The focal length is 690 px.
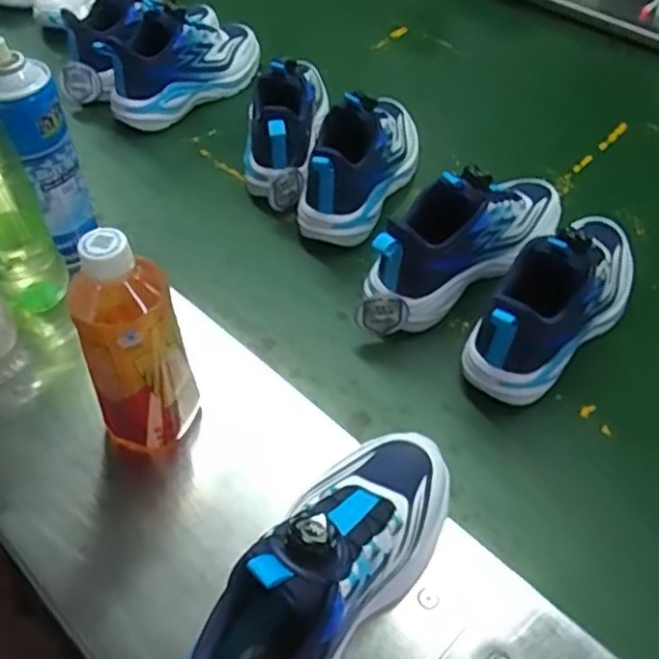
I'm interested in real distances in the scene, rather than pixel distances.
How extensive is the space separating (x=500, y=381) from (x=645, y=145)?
18.30 inches

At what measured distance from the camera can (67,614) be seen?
18.47 inches

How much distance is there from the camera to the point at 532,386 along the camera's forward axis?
0.58m

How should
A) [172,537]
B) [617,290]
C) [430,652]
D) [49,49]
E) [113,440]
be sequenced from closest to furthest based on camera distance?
[430,652] < [172,537] < [113,440] < [617,290] < [49,49]

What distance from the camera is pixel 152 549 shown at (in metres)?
0.49

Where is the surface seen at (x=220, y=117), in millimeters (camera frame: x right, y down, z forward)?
(-147, -287, 935)

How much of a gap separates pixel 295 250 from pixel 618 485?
38.1cm

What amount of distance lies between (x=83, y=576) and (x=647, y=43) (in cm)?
100.6

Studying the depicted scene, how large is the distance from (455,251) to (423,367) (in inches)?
4.27

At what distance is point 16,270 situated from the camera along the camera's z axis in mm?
588

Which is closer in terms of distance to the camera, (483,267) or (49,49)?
(483,267)

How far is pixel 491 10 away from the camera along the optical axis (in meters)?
1.11

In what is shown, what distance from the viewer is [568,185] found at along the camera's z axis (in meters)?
0.81

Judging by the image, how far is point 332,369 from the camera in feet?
2.06

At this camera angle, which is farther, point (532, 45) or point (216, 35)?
point (532, 45)

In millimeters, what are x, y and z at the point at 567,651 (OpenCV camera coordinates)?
(150, 203, 436)

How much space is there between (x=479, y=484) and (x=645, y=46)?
30.59 inches

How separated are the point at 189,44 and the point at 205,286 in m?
0.34

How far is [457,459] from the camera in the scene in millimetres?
565

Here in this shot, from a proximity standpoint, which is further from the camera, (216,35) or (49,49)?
(49,49)

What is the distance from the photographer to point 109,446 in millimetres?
542

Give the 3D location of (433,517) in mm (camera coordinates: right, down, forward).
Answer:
(70, 126, 463)

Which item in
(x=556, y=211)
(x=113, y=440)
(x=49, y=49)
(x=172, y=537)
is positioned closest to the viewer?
(x=172, y=537)
